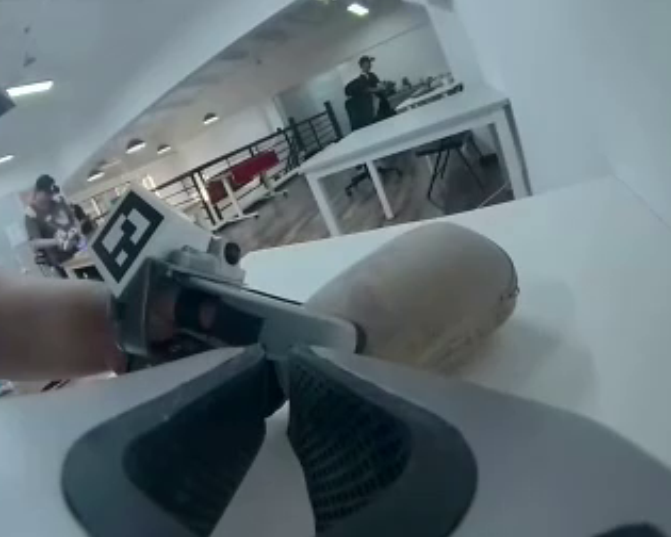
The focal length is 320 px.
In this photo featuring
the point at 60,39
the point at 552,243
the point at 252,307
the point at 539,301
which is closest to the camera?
the point at 252,307

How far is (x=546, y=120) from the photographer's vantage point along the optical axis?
0.65m

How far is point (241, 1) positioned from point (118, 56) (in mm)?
2435

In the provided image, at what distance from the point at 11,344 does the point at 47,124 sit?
6.21 meters

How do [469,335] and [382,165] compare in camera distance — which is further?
[382,165]

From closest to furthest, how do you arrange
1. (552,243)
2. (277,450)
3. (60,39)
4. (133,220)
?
(133,220) → (277,450) → (552,243) → (60,39)

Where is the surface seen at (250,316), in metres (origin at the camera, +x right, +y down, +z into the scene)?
(-0.045, 0.027, 0.171)

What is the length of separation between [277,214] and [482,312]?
4.24 m

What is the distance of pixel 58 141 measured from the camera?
3.92 meters

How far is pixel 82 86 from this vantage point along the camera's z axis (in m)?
3.74

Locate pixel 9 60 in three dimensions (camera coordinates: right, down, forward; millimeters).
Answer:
(-4350, -2607, 2304)

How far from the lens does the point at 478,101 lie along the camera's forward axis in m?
1.31

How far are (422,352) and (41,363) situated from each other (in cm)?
31.0

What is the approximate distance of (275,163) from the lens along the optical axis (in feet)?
15.66

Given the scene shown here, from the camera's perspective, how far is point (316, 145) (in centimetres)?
487.3

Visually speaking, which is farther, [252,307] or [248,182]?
[248,182]

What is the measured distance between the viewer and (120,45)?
3.25 metres

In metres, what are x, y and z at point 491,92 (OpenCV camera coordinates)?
(0.811, -0.823, 1.403)

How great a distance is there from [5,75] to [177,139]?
3.08 metres

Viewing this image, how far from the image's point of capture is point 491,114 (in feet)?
3.82

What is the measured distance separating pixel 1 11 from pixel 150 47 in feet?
6.62

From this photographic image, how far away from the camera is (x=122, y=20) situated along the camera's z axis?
2.95 metres

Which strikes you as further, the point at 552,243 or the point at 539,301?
the point at 552,243
